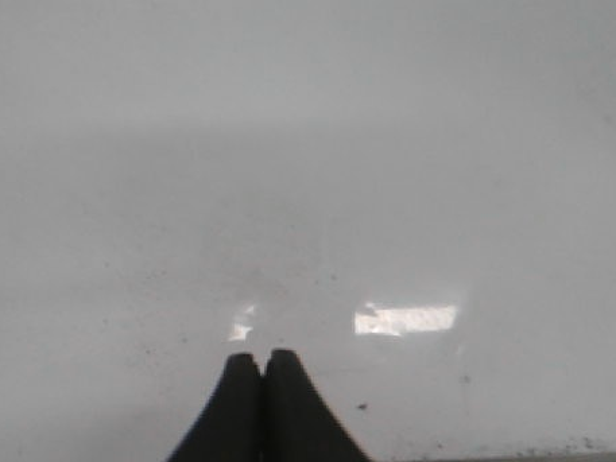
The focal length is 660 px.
Tell me the distance from the viewpoint to the point at 423,10. Report lengths in millimeters. Digits only.
157
Calculate the distance from the point at 423,10 to the point at 267,49. Report lengths in millimeters. Digits only.
38
Compute the depth of the point at 343,353 in camera coordinates. Report lengths in millimeters. Digits only.
152
Is the point at 564,218 more than 80 mm from where the picture was taken?
Yes
What's the depth to the point at 115,248, in millimeters? Digits only.
156
